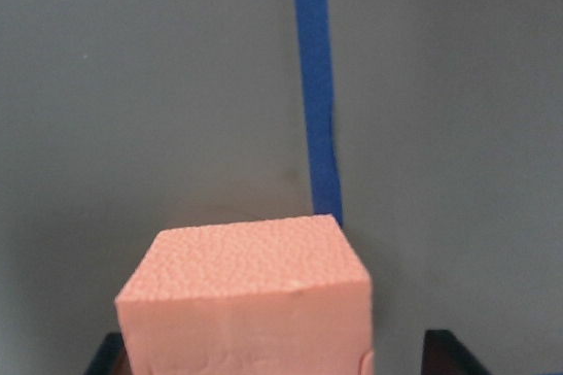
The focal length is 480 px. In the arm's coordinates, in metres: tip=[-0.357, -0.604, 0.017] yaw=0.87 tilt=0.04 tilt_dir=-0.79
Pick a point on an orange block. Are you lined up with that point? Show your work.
Orange block: pixel (246, 316)
Spot straight below the gripper: (276, 344)
Gap right in the picture ≈ -0.009 m
Gap up in the picture ≈ 0.028 m
Picture right, in the arm's axes = (cos(yaw), sin(yaw)) = (cos(0.87), sin(0.87)) = (0.645, 0.764)
Picture up, in the arm's axes = (-sin(yaw), cos(yaw)) = (-0.764, 0.645)
Move = gap right × picture right + gap up × picture up = -0.009 × (0.645, 0.764) + 0.028 × (-0.764, 0.645) = (-0.027, 0.011) m
New position = tip + move = (-0.357, -0.604) + (-0.027, 0.011) = (-0.384, -0.593) m
Length of the move = √((-0.027)² + 0.011²) = 0.029 m
Lined up (within 0.02 m)? 0.029 ≥ 0.02, so no
